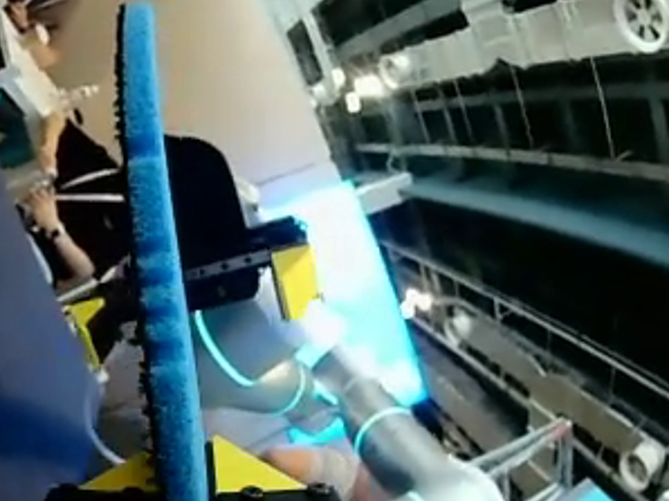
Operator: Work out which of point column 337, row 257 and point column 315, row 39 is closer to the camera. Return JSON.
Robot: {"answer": "point column 337, row 257"}
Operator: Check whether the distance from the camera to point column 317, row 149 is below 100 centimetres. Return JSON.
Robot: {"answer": false}
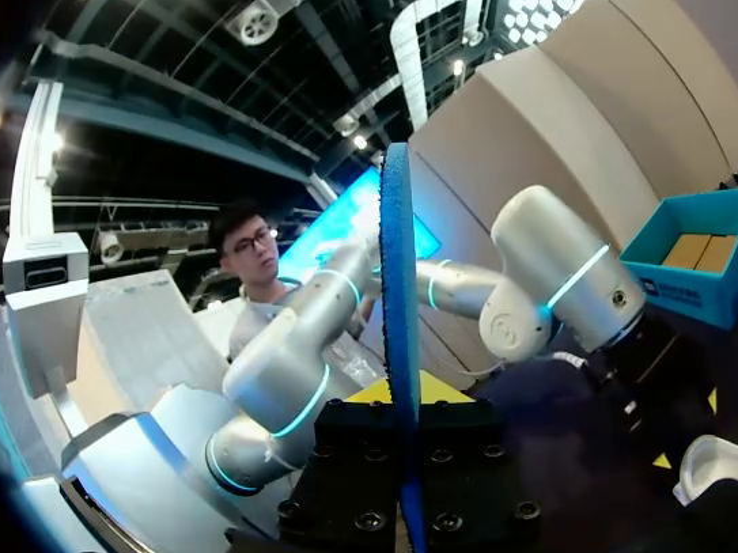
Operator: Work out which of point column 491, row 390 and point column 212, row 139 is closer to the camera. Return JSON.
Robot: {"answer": "point column 491, row 390"}
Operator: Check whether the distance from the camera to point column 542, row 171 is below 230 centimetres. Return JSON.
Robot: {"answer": true}
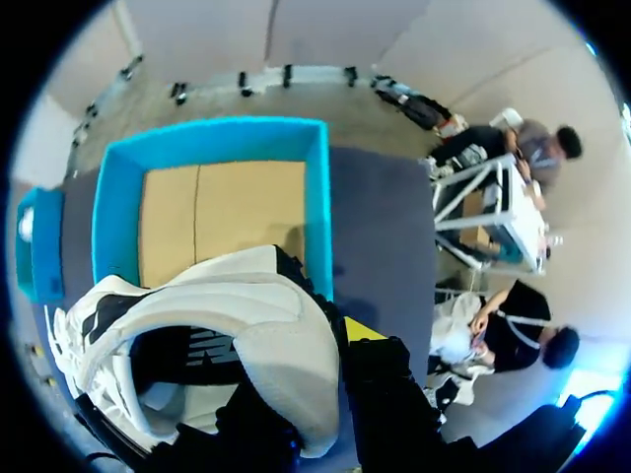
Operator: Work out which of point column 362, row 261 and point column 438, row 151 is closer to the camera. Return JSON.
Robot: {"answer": "point column 362, row 261"}
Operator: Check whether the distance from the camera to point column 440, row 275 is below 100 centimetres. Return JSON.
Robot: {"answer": false}
